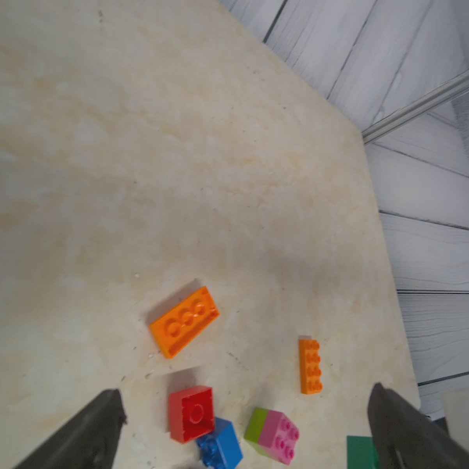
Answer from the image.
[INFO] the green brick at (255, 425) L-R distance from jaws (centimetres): right 1.6
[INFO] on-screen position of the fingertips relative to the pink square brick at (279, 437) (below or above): above
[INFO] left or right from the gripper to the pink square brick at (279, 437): right
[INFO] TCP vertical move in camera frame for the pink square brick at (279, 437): down
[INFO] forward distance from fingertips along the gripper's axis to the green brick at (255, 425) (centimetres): 10.0
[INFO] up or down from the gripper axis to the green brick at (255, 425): down
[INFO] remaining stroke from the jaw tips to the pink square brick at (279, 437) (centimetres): 8.4
